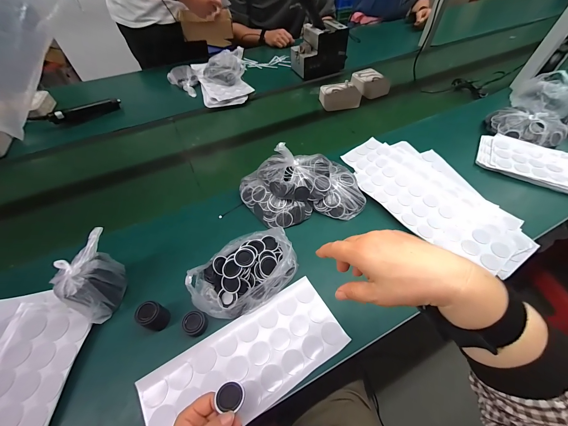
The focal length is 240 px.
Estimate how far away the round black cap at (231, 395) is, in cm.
32.3
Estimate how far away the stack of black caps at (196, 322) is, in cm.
42.5
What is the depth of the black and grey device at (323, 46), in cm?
94.0
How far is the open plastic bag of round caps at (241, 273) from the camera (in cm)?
46.7
